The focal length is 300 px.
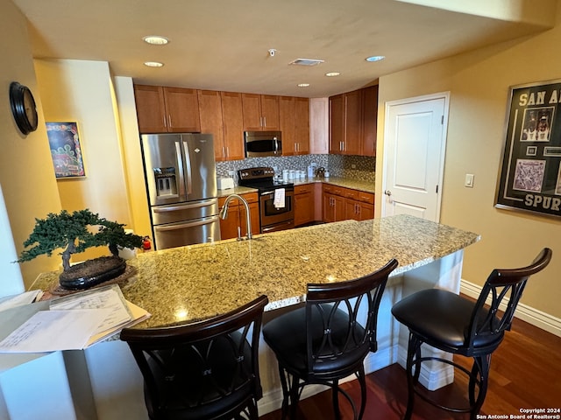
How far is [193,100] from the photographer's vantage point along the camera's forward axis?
4137 millimetres

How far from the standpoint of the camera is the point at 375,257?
1.53m

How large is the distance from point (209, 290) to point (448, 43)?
2.62 meters

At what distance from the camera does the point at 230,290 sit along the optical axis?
1241mm

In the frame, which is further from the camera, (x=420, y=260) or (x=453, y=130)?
(x=453, y=130)

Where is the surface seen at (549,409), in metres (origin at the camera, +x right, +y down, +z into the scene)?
(1.55, 1.15, 1.73)

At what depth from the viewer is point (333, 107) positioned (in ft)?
16.6

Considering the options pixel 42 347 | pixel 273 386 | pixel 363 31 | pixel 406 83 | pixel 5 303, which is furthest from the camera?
pixel 406 83

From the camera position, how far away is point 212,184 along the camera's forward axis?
398cm

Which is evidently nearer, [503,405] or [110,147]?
[503,405]

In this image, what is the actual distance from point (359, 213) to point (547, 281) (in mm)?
2325

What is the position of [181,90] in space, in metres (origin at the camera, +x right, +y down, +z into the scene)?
(-1.33, -1.60, 4.02)

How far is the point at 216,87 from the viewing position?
4.05 m

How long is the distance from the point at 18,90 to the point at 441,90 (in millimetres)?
3306

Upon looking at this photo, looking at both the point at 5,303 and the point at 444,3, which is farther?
the point at 444,3

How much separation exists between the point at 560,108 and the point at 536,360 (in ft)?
5.97

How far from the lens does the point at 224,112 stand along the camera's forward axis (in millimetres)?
4426

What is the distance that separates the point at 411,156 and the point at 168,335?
10.8ft

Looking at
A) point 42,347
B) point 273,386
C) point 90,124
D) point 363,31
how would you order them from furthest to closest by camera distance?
1. point 90,124
2. point 363,31
3. point 273,386
4. point 42,347

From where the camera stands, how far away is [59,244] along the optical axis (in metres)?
1.18

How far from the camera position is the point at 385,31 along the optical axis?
2092 mm

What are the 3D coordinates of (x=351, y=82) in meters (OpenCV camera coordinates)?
(0.93, -1.68, 3.97)

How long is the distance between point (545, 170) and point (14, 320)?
3301mm
